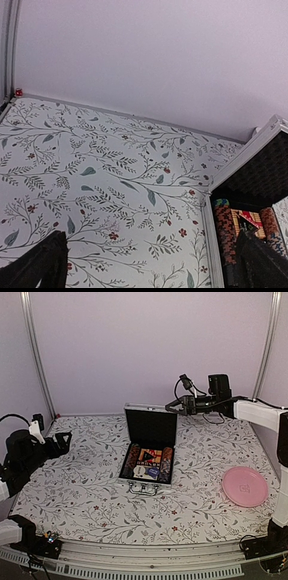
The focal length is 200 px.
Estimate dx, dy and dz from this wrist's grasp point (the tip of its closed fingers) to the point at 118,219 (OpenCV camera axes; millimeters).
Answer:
(-48, 77, 232)

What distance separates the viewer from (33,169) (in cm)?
33.6

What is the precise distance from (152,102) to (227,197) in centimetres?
32.8

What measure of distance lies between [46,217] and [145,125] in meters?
0.353

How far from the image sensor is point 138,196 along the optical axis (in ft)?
1.232

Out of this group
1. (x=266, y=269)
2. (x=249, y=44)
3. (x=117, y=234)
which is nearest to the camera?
(x=266, y=269)

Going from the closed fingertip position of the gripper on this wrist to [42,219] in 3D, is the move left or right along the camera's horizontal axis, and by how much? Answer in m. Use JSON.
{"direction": "left", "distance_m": 0.162}

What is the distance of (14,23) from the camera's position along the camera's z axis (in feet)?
1.180

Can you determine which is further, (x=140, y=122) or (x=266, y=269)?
(x=140, y=122)

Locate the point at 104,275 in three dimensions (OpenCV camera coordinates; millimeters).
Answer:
(-58, 188, 250)

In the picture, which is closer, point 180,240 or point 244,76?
point 180,240

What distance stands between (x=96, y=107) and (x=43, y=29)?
0.261 metres

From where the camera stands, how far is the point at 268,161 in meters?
0.312

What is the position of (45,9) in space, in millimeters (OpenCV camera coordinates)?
(-233, -312, 368)

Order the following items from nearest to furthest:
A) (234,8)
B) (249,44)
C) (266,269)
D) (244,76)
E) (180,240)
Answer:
(266,269) → (180,240) → (234,8) → (249,44) → (244,76)

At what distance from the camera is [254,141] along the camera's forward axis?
0.952ft

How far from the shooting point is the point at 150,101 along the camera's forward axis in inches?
22.57

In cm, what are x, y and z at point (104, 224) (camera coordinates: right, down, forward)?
(-6.4, 13.1, 31.1)

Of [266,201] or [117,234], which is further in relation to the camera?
[266,201]

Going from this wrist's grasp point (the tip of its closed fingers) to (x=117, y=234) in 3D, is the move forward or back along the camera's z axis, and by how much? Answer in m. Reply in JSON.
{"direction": "forward", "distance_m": 0.211}

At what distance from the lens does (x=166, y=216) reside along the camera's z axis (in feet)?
1.185

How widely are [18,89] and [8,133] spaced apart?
0.193 meters

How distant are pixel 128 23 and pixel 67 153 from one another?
323mm

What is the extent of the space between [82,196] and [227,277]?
0.917ft

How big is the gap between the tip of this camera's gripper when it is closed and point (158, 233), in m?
0.258

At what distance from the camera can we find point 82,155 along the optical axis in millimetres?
403

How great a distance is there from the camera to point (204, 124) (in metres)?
0.646
